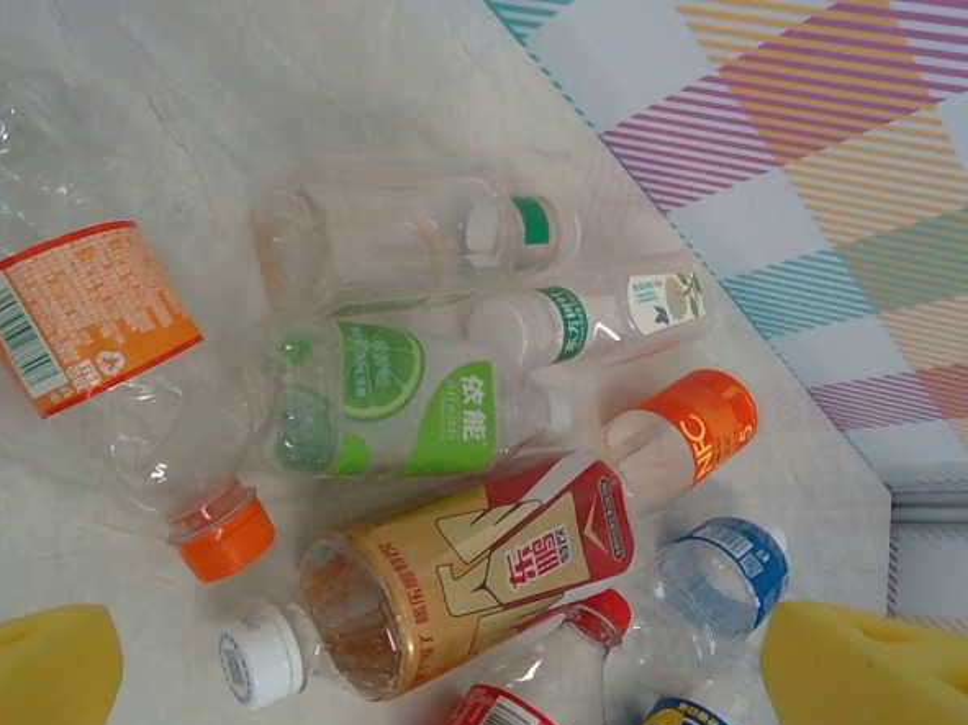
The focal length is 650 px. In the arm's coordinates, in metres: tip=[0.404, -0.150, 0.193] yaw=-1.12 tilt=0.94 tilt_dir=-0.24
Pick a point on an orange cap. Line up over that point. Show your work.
Orange cap: pixel (241, 539)
Spot straight below the gripper: (109, 581)
Offset right in the picture ≈ 0.028 m
Offset up in the picture ≈ 0.014 m
Picture right, in the arm's axes = (cos(yaw), sin(yaw)) = (cos(-1.12), sin(-1.12)) = (0.436, -0.900)
Picture up, in the arm's axes = (-sin(yaw), cos(yaw)) = (0.900, 0.436)
Move = offset right × picture right + offset up × picture up = 0.028 × (0.436, -0.900) + 0.014 × (0.900, 0.436) = (0.025, -0.019) m
New position = tip + move = (0.404, -0.150) + (0.025, -0.019) = (0.429, -0.169) m
Length of the move = √(0.025² + (-0.019)²) = 0.031 m
Already lined up (within 0.02 m)? 0.031 ≥ 0.02, so no
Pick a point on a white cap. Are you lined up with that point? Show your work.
White cap: pixel (259, 653)
Spot straight below the gripper: (109, 581)
Offset right in the picture ≈ 0.034 m
Offset up in the picture ≈ -0.021 m
Picture right, in the arm's axes = (cos(yaw), sin(yaw)) = (cos(-1.12), sin(-1.12)) = (0.436, -0.900)
Picture up, in the arm's axes = (-sin(yaw), cos(yaw)) = (0.900, 0.436)
Move = offset right × picture right + offset up × picture up = 0.034 × (0.436, -0.900) + (-0.021) × (0.900, 0.436) = (-0.004, -0.040) m
New position = tip + move = (0.404, -0.150) + (-0.004, -0.040) = (0.400, -0.190) m
Length of the move = √((-0.004)² + (-0.040)²) = 0.040 m
Lined up (within 0.02 m)? 0.040 ≥ 0.02, so no
